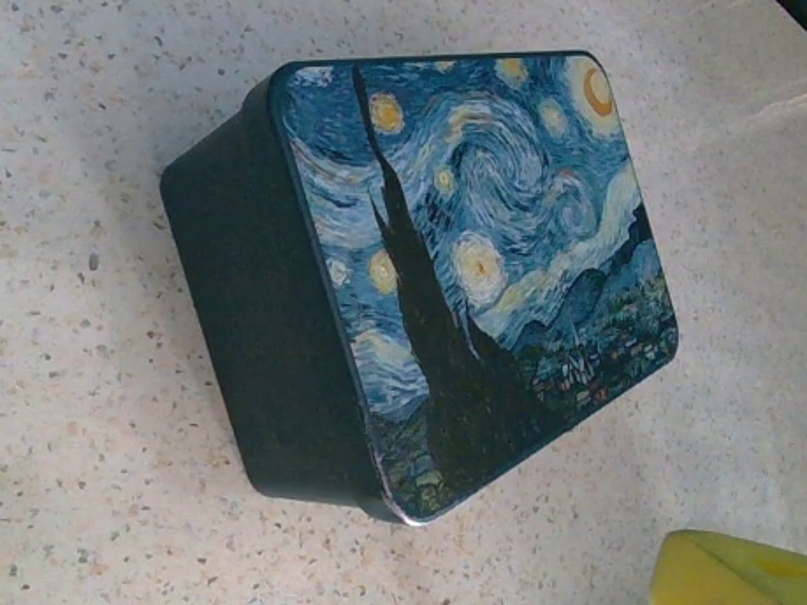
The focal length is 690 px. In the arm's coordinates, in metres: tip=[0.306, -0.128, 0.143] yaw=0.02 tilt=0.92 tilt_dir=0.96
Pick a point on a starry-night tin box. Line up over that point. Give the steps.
Starry-night tin box: pixel (480, 280)
Where the gripper would land: (37, 510)
Error right in the picture ~ 0.105 m
Error up in the picture ~ 0.069 m
Picture right, in the arm's axes = (cos(yaw), sin(yaw)) = (cos(0.02), sin(0.02)) = (1.000, 0.020)
Picture up, in the arm's axes = (-sin(yaw), cos(yaw)) = (-0.020, 1.000)
Move = error right * picture right + error up * picture up = 0.105 * (1.000, 0.020) + 0.069 * (-0.020, 1.000) = (0.104, 0.071) m
Target = tip + move = (0.306, -0.128) + (0.104, 0.071) = (0.410, -0.057) m
Distance to move = sqrt(0.104**2 + 0.071**2) = 0.126 m
Lined up already (within 0.02 m)? 0.126 >= 0.02, so no
